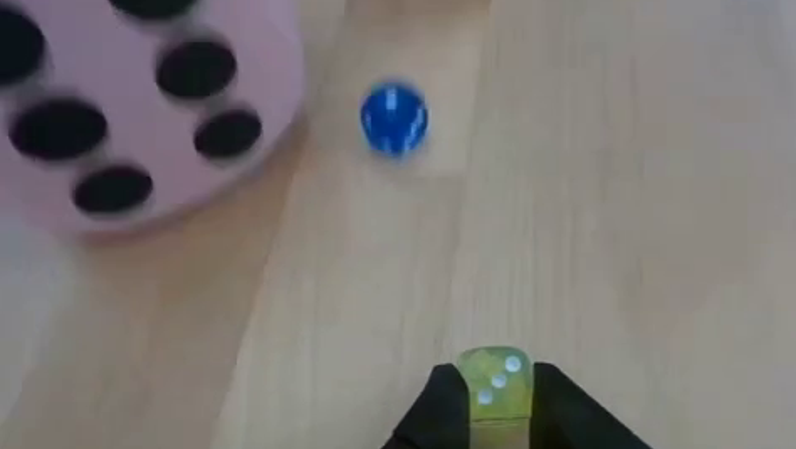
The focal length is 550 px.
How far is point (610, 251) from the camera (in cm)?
14.2
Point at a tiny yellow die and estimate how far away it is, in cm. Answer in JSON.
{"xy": [494, 367], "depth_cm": 10.7}
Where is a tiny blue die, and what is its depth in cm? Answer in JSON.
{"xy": [393, 108], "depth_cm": 15.0}
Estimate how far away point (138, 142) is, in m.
0.125
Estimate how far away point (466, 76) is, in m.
0.171
